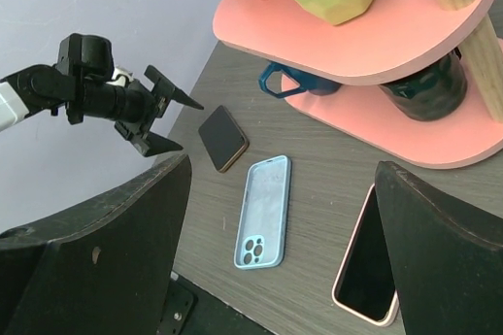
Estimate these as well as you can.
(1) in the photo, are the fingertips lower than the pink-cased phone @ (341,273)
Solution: no
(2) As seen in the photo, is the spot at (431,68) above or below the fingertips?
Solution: above
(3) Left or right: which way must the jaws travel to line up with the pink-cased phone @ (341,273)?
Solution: right
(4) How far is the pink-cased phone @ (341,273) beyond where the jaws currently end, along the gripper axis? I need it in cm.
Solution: 6.4 centimeters
